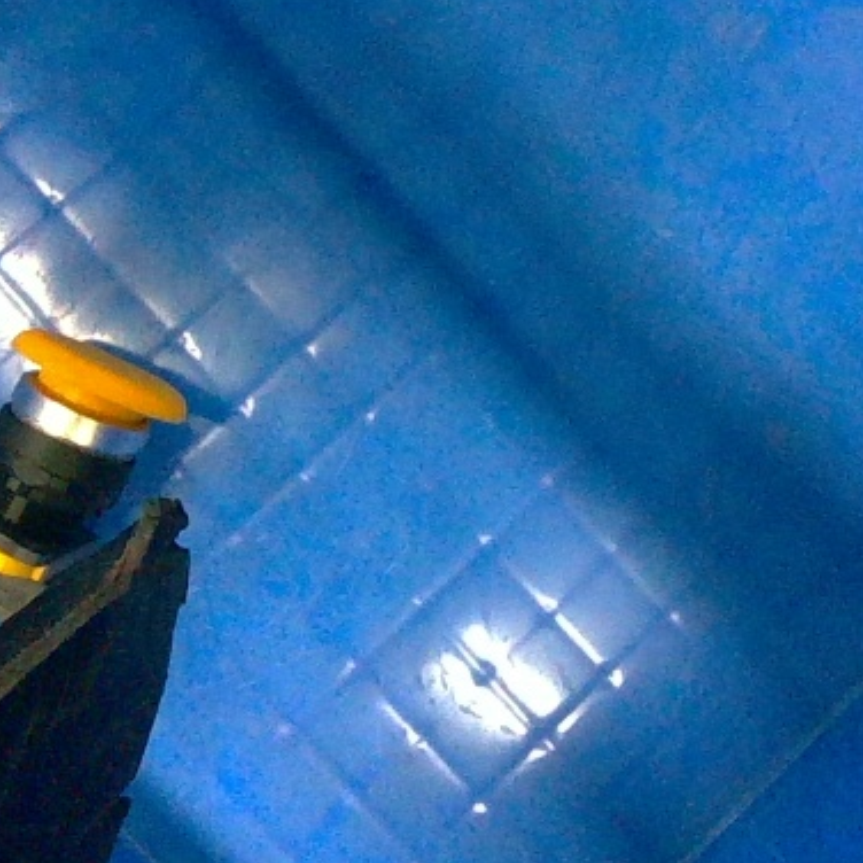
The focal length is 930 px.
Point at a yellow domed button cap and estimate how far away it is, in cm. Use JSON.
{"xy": [83, 377], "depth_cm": 18.5}
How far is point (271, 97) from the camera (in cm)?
22.1
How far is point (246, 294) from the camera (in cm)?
22.0
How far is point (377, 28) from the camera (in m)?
0.22
